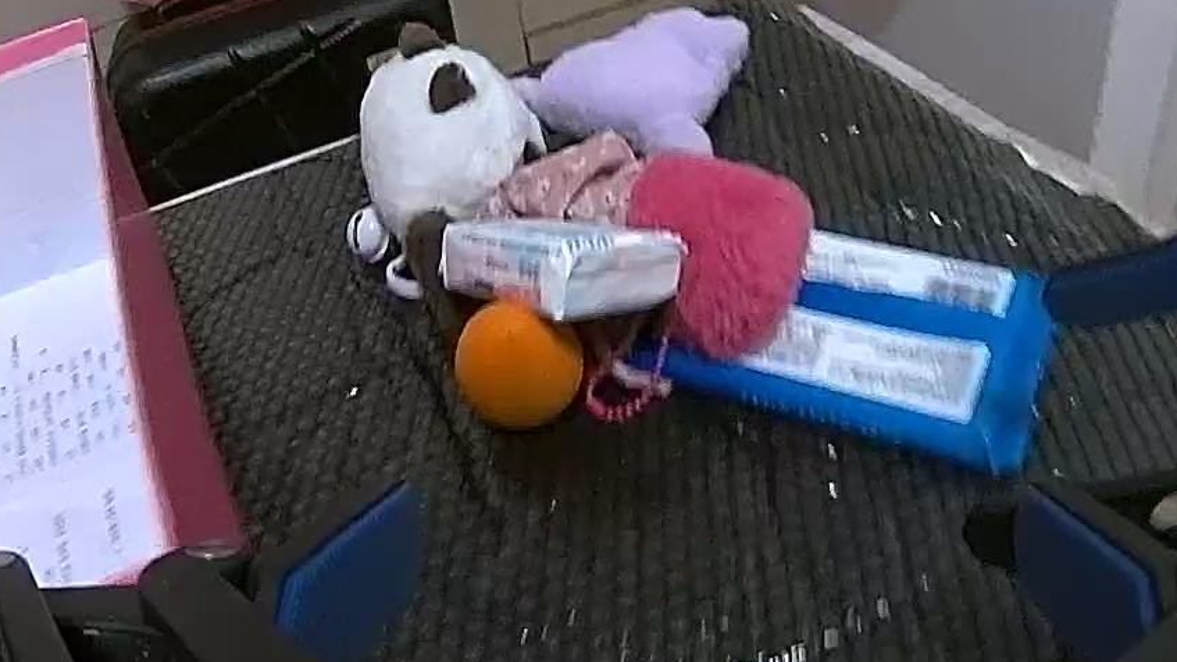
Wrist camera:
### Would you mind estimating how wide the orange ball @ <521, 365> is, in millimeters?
around 40 mm

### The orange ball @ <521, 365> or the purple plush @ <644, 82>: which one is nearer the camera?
the orange ball

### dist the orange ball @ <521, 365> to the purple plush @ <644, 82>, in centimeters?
around 16.8 cm

